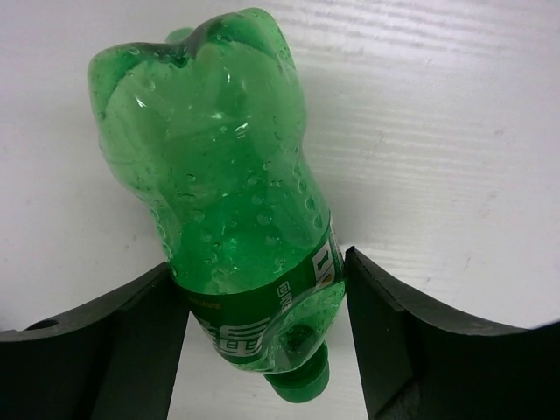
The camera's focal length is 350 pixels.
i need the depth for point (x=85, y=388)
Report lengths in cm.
6.6 cm.
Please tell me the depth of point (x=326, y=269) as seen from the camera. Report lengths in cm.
11.9 cm.
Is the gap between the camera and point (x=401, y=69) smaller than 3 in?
No.
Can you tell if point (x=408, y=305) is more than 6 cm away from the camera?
Yes.
